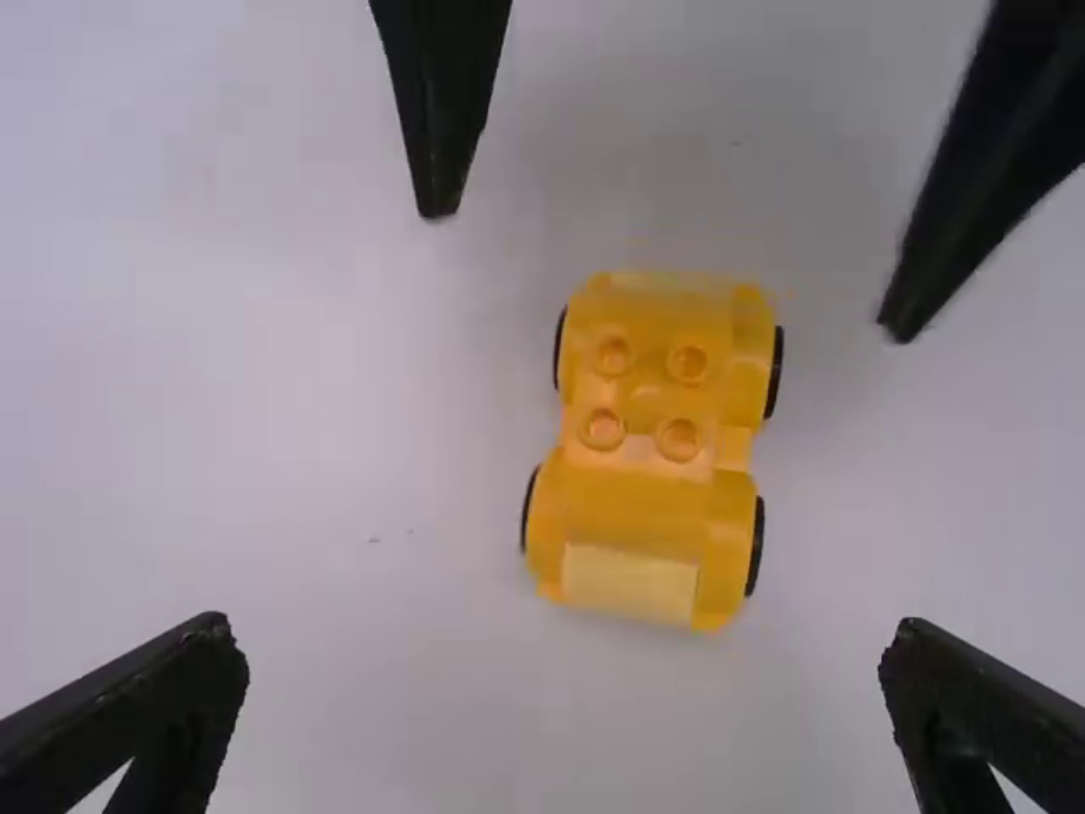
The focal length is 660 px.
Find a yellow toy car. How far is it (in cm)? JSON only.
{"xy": [636, 526], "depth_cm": 15.1}
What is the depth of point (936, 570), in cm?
17.7
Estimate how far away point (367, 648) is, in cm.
19.6
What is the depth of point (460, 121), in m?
0.136
